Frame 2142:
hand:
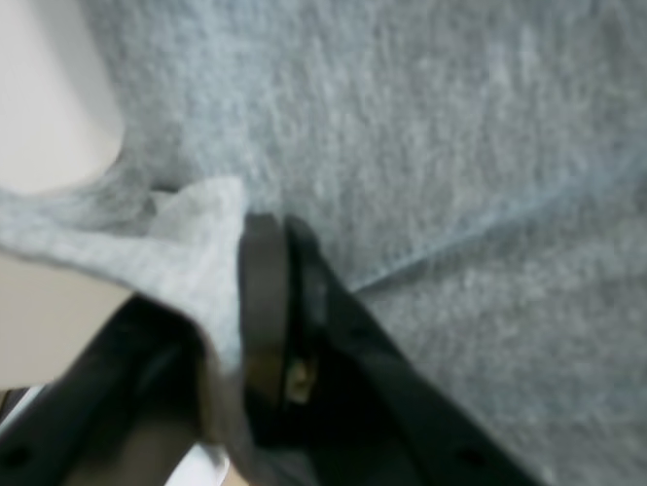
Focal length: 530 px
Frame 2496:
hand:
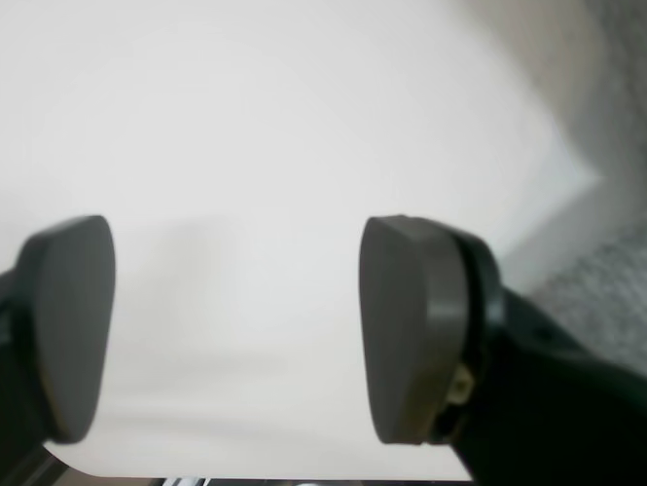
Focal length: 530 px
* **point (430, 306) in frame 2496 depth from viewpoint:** 7.8cm
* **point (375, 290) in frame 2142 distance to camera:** 13.8cm
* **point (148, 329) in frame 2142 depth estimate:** 8.6cm
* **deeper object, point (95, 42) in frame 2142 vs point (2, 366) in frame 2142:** point (2, 366) in frame 2142
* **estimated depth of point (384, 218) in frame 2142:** 13.1cm
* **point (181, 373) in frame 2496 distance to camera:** 27.1cm
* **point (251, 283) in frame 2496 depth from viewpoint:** 22.6cm
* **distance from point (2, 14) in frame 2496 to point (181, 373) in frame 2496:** 18.5cm
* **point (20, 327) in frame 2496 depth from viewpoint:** 7.3cm
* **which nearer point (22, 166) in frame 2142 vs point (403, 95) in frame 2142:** point (403, 95) in frame 2142
